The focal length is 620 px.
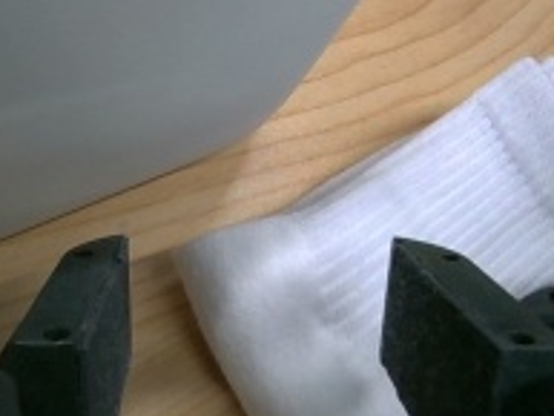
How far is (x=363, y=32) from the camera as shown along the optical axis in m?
0.21

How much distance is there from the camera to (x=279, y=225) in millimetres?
133

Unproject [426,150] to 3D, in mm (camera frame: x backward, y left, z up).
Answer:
(-181, -41, 16)

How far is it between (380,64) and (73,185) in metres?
0.12

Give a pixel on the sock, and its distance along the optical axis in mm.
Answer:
(466, 179), 183 mm

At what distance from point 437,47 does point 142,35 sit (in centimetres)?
15.7

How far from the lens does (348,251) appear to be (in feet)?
0.47

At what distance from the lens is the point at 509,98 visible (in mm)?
205

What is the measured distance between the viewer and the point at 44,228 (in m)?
0.13

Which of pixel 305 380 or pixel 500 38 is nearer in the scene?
pixel 305 380

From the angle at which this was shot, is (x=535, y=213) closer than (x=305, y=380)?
No

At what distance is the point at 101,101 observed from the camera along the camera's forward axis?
93 mm

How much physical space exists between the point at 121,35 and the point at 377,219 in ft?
0.30

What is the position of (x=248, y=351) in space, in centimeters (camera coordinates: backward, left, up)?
(-12.3, 0.6, -2.9)

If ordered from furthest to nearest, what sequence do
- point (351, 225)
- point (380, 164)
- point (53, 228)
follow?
point (380, 164) > point (351, 225) > point (53, 228)

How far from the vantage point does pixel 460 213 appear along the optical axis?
0.17 meters

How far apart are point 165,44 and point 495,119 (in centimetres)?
13.8

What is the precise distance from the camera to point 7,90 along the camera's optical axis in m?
0.07
